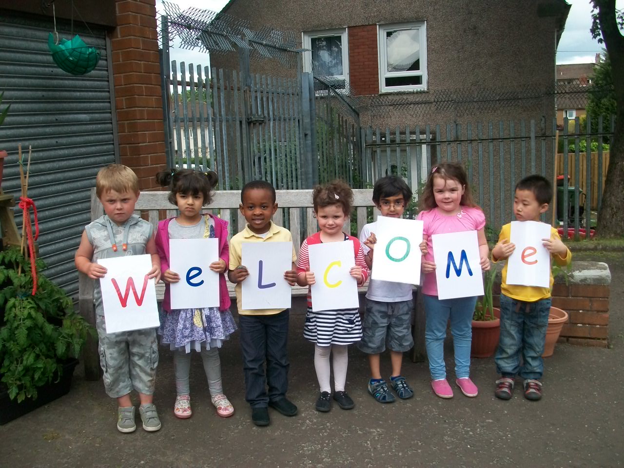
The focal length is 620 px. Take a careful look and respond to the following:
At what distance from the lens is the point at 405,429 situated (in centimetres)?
338

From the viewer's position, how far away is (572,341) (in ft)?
15.1

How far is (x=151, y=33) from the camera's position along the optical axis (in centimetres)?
594

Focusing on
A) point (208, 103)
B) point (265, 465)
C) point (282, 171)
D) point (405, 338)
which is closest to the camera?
point (265, 465)

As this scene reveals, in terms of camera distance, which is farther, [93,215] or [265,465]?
[93,215]

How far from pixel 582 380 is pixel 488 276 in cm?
95

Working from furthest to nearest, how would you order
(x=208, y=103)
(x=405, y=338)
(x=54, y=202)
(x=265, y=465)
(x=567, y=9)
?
(x=567, y=9), (x=208, y=103), (x=54, y=202), (x=405, y=338), (x=265, y=465)

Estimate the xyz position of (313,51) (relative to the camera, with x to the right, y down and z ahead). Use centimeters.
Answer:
(4, -447, 1512)

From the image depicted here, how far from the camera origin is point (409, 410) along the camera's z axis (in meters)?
3.61

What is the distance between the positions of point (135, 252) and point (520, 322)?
233 centimetres

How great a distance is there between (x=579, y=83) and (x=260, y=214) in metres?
17.5

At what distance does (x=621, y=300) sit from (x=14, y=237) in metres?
5.13

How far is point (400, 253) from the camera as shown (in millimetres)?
3537

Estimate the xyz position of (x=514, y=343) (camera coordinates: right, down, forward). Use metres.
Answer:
(1.25, 0.68, 3.80)

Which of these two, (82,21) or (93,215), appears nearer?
(93,215)

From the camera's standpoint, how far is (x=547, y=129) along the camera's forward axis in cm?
1450

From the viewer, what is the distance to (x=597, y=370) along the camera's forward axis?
414 centimetres

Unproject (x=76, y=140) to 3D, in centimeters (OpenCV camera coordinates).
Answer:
(-207, -83, 543)

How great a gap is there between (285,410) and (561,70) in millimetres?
67740

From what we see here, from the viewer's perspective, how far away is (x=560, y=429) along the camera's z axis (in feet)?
11.0

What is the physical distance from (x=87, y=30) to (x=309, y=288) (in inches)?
138

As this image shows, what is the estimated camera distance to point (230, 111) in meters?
6.96

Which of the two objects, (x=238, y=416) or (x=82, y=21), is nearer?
(x=238, y=416)
